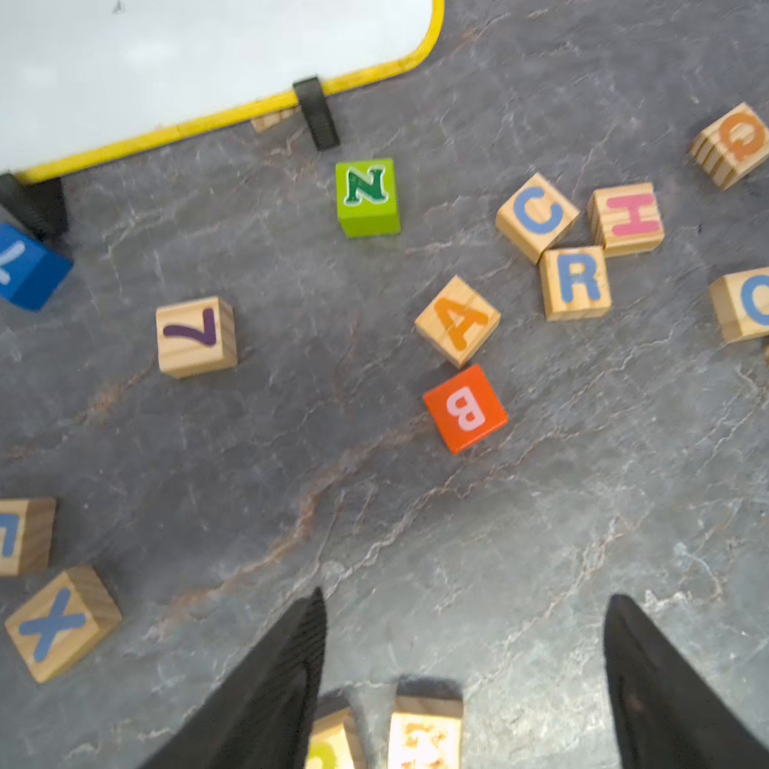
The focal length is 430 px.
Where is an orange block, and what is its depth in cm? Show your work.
Location: (466, 409)
Opposite edges: (448, 380), (482, 439)
Span in pixels = sqrt((482 - 448)^2 + (439 - 380)^2) = 68 px
Real span: about 3.0 cm
Distance = focal length * real span / span in pixels = 430 * 3.0 / 68 = 19.0 cm
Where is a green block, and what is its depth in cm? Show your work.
Location: (367, 204)
Opposite edges: (337, 201), (397, 195)
Span in pixels = sqrt((397 - 337)^2 + (201 - 195)^2) = 60 px
Real span: about 3.0 cm
Distance = focal length * real span / span in pixels = 430 * 3.0 / 60 = 21.5 cm
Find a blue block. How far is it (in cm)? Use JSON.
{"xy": [17, 268], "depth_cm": 20.9}
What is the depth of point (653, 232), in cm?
21.5
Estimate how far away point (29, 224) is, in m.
0.217
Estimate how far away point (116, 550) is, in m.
0.198
